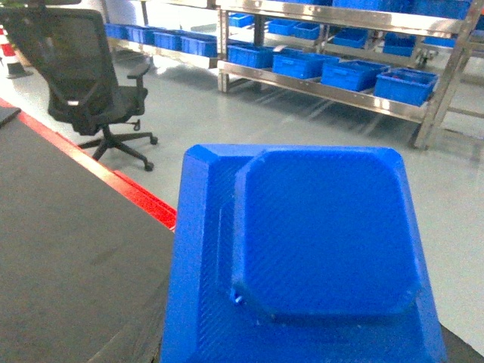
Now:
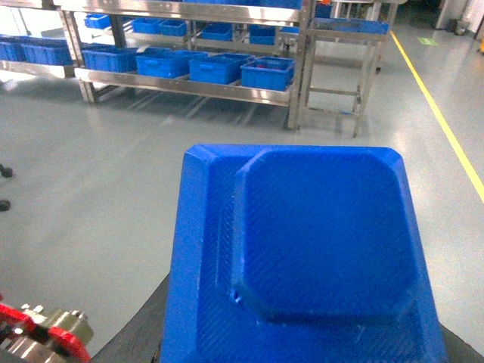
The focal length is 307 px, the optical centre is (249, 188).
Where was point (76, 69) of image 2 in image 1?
[219, 62]
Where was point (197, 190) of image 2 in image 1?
moved
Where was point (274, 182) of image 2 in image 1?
moved
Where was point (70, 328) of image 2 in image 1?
hidden
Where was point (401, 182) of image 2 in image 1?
on the gripper
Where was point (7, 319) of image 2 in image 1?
hidden
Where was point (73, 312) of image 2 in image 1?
hidden
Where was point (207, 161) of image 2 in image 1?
moved
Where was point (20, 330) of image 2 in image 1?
hidden
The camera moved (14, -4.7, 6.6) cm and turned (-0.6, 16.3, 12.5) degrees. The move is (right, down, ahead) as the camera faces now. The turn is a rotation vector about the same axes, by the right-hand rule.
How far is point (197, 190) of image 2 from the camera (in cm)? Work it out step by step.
In image 1: it moved, so can't triangulate
Depth by eye ≈ 6.8 cm
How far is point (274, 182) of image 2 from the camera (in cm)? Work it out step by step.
In image 1: it moved, so can't triangulate
Depth by eye ≈ 6.1 cm
